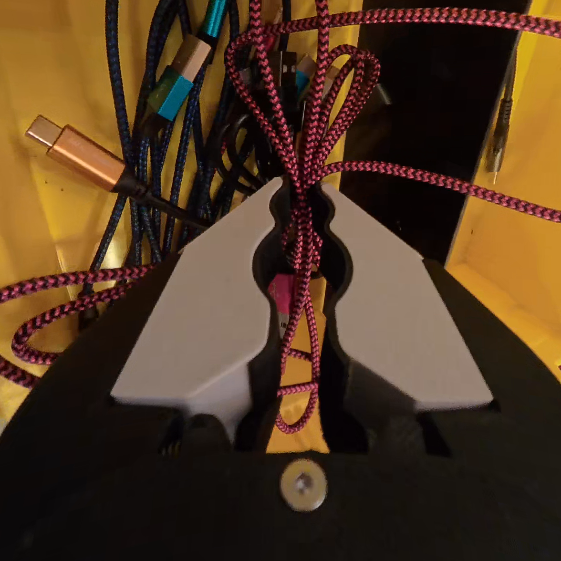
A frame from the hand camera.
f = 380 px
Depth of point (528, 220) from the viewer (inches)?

9 inches

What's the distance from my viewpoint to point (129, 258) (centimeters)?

16 centimeters

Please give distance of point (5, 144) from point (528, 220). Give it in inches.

11 inches

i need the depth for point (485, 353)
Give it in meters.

0.07 meters

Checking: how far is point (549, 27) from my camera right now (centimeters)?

9 centimeters

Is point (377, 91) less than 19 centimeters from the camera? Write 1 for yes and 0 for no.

1

